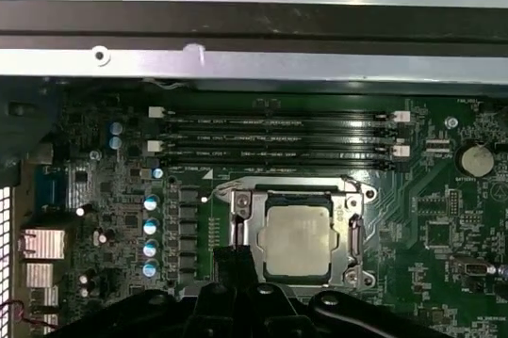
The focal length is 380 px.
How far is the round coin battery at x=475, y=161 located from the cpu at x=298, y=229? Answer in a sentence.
They're about 4.7 inches apart.
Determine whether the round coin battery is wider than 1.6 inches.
No.
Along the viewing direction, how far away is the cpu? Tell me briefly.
Roughly 9.0 inches.
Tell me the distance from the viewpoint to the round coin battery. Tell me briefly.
9.1 inches, roughly.
